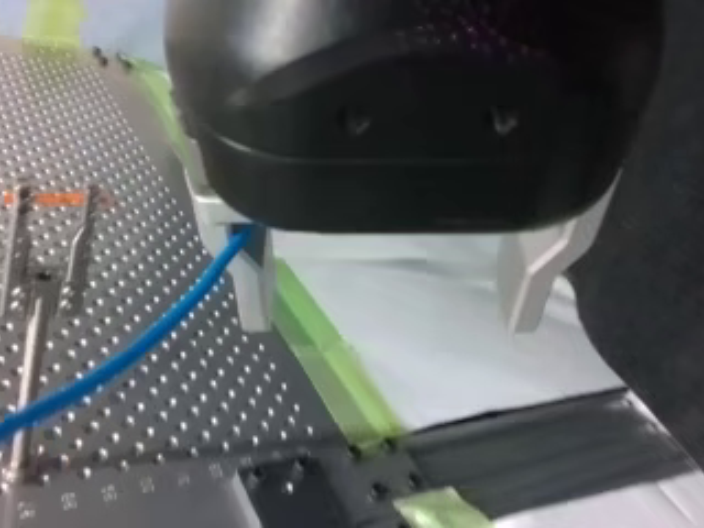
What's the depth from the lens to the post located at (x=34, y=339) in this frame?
292 mm.
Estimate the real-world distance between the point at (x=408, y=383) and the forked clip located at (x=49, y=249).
287 mm.
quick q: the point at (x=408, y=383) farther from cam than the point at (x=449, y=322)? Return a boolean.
False
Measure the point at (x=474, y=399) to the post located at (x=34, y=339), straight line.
341 mm.
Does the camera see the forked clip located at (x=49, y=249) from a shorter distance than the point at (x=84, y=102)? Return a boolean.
True
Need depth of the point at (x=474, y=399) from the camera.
527 mm.
